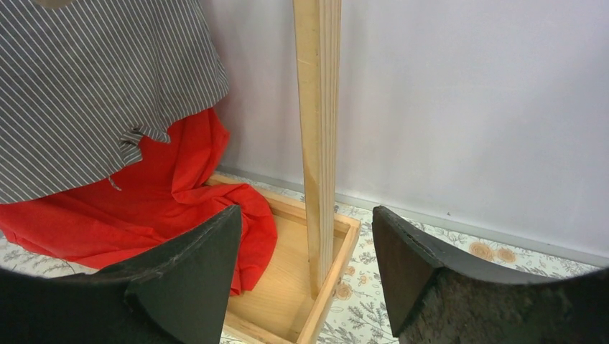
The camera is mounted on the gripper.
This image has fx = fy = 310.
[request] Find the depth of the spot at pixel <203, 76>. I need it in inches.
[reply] About 18.3 inches
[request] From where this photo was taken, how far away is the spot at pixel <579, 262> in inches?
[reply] About 20.7 inches
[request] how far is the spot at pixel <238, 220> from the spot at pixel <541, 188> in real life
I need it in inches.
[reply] About 21.4 inches
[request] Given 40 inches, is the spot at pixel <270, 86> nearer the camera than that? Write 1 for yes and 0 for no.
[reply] 1
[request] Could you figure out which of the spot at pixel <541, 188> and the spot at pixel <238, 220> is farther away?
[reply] The spot at pixel <541, 188>
